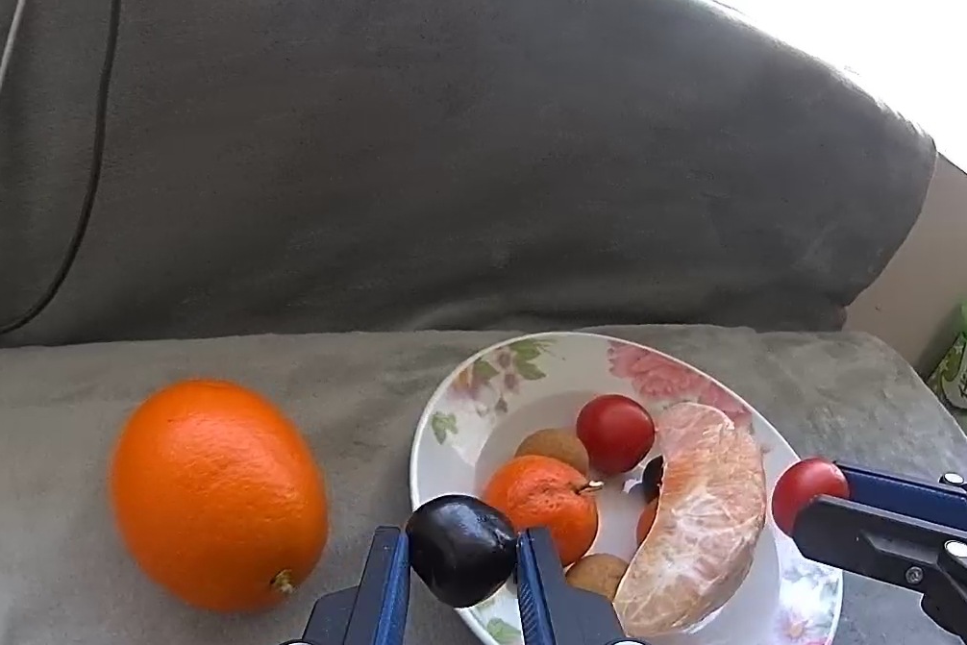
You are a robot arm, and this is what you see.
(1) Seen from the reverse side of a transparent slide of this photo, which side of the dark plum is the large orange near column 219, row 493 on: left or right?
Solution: right
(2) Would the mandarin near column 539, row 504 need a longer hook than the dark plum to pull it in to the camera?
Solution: yes
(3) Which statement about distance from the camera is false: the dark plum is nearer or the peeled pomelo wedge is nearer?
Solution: the peeled pomelo wedge is nearer
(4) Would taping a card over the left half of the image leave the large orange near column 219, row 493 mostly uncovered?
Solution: no
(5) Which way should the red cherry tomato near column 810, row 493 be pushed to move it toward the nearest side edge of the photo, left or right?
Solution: right
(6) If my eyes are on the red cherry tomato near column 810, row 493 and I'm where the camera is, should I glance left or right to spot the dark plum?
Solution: left
